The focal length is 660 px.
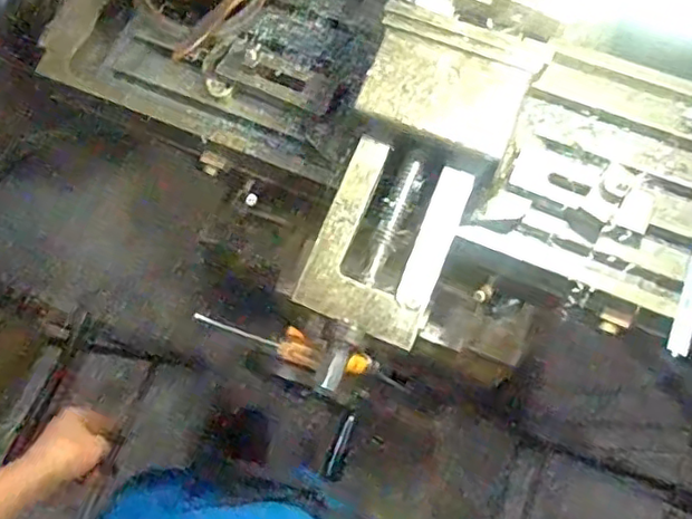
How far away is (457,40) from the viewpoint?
0.521 meters

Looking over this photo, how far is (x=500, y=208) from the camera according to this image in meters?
0.606

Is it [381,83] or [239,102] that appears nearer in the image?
[381,83]

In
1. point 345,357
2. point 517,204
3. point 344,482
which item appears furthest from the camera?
point 344,482

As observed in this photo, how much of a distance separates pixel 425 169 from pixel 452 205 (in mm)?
44

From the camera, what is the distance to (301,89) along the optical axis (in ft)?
1.995

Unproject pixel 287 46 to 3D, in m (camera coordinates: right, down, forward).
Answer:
(-0.060, -0.220, 0.652)

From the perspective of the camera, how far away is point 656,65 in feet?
2.236

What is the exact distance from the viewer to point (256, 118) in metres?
0.638

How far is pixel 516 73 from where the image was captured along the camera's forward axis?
51.8 cm

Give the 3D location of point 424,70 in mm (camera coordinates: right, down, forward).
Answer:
(62, -152, 517)

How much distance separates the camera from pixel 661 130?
2.129 ft

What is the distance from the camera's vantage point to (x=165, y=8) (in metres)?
0.657

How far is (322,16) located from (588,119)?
0.938 ft

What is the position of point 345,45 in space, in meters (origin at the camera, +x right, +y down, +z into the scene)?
(-0.001, -0.225, 0.670)

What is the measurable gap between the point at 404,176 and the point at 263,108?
0.176m

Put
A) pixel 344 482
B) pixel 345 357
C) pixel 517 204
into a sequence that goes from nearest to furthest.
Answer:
pixel 345 357 < pixel 517 204 < pixel 344 482

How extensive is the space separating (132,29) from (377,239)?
36.4 cm

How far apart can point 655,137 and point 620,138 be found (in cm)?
3.2

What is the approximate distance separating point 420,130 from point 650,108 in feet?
0.959

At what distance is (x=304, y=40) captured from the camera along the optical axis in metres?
0.657

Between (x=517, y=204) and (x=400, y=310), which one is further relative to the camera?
(x=517, y=204)

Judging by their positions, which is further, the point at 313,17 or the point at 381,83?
the point at 313,17
